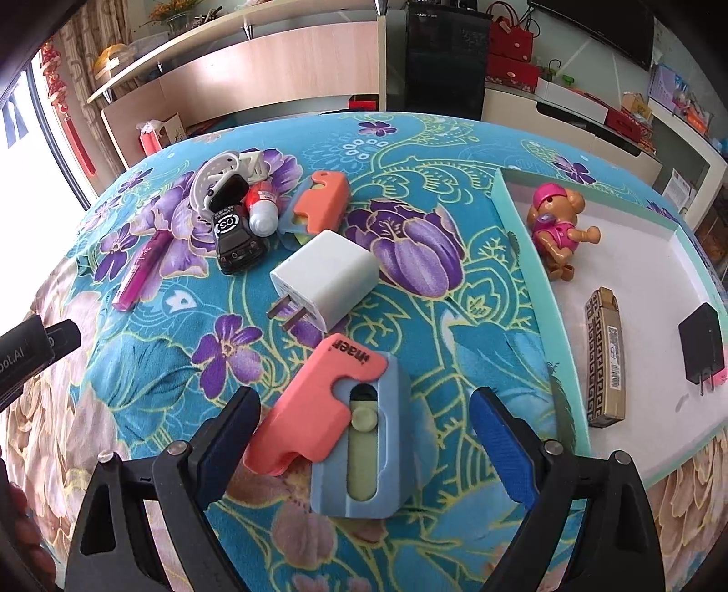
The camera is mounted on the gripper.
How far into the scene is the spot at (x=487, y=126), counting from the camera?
approx. 27.6 cm
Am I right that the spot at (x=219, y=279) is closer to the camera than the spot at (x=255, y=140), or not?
yes
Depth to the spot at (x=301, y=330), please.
approx. 14.3 cm
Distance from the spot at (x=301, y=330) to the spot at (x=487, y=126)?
approx. 34.5 cm
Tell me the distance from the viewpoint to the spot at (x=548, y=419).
approx. 10.8 cm
